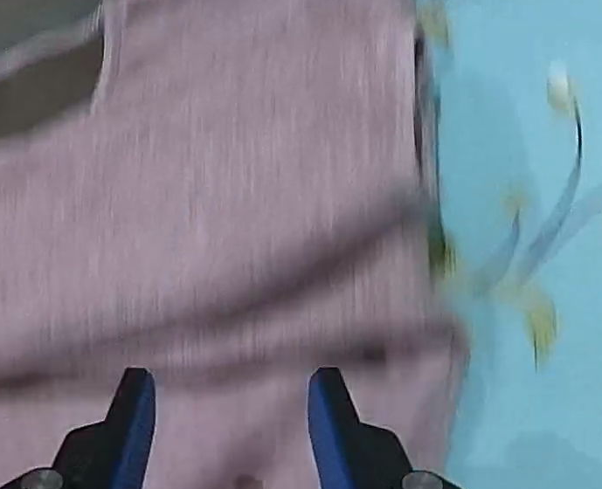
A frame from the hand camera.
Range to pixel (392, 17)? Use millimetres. 208 mm
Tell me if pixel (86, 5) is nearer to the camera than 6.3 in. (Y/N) N
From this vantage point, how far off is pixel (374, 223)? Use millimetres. 174 mm
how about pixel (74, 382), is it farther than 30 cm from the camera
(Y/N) N
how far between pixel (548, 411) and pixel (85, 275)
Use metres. 0.196 m
